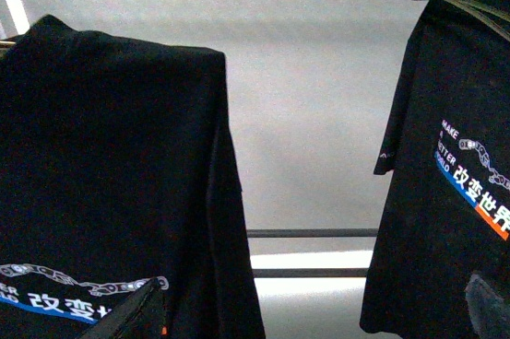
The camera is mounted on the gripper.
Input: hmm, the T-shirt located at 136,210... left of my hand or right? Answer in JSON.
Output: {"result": "left"}
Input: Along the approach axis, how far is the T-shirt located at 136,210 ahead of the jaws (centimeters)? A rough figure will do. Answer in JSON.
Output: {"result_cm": 17}
